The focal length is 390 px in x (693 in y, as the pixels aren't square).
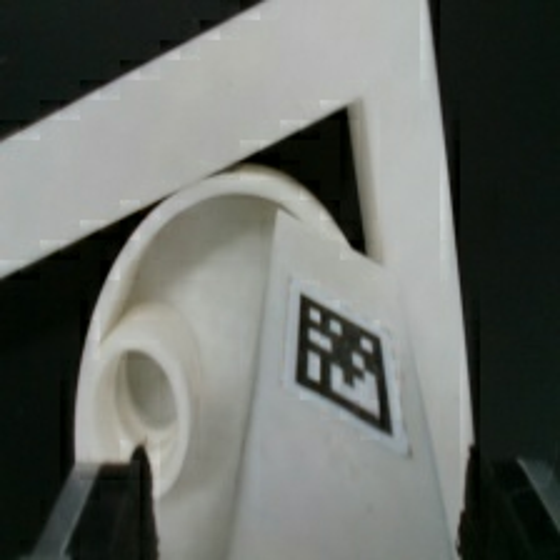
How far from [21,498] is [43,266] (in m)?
0.06

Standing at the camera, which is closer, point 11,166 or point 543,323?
point 11,166

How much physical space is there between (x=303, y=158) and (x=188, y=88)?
0.04m

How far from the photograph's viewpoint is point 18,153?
0.11 meters

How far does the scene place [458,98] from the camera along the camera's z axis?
139mm

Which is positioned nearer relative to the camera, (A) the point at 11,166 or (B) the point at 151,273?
(A) the point at 11,166

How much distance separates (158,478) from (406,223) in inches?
3.65

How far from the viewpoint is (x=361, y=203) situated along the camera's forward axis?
13.6 cm

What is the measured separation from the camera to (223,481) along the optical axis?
0.15 m

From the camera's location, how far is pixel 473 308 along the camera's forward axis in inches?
5.85

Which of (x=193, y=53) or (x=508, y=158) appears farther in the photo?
(x=508, y=158)

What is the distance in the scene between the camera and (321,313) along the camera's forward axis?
10.0 centimetres

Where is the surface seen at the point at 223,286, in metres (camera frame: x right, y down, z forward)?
(-0.021, 0.002, 0.138)

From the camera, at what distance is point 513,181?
143 mm

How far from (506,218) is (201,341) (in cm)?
11.3

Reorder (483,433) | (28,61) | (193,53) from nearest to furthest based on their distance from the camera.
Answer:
(193,53)
(28,61)
(483,433)

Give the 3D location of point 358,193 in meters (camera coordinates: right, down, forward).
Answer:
(0.026, -0.016, 0.137)

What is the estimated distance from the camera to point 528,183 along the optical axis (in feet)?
0.47

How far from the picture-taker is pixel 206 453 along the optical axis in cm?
14.7

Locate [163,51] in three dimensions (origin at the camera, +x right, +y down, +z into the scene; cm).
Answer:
(-4.1, -4.3, 13.5)

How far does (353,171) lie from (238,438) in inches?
2.72

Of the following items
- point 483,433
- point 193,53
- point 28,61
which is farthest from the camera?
point 483,433

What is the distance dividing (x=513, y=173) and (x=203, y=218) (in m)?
0.11
